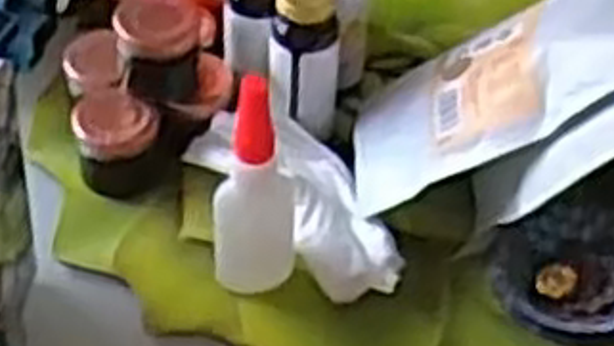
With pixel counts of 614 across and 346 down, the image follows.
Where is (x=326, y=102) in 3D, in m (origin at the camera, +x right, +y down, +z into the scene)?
(0.010, -0.036, 0.700)

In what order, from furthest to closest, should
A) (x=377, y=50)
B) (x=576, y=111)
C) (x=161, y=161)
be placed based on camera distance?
(x=377, y=50) → (x=161, y=161) → (x=576, y=111)

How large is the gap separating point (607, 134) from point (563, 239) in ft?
0.253

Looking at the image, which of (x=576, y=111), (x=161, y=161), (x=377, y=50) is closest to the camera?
(x=576, y=111)

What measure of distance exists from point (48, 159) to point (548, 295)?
0.883ft

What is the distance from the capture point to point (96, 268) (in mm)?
663

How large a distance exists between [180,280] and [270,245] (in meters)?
0.055

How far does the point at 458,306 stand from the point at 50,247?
201mm

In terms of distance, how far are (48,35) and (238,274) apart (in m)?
0.213

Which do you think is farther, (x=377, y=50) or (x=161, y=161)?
(x=377, y=50)

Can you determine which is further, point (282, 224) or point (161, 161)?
point (161, 161)

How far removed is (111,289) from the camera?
2.147 feet

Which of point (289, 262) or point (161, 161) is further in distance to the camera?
point (161, 161)

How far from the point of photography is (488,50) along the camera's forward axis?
66.6 centimetres

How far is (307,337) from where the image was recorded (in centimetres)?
64.0

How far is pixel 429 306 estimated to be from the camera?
65.6 cm

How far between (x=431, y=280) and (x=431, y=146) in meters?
0.067

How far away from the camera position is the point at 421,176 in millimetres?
652

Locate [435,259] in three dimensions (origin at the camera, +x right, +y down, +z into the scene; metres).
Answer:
(0.064, 0.043, 0.678)

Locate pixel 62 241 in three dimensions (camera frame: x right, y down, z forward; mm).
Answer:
(-121, 34, 674)

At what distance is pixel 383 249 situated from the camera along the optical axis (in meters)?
0.653

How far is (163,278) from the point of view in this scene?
0.659 meters

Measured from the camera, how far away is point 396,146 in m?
0.672
